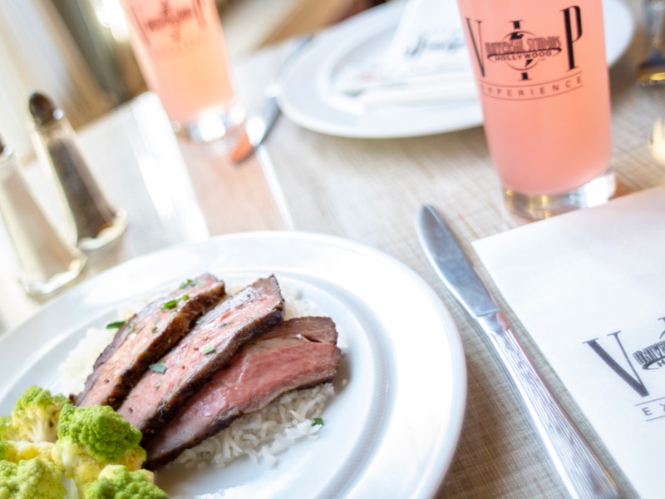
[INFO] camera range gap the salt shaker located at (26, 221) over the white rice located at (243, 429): 7.9 inches
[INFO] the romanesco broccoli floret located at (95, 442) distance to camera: 17.3 inches
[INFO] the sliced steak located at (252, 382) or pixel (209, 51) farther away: pixel (209, 51)
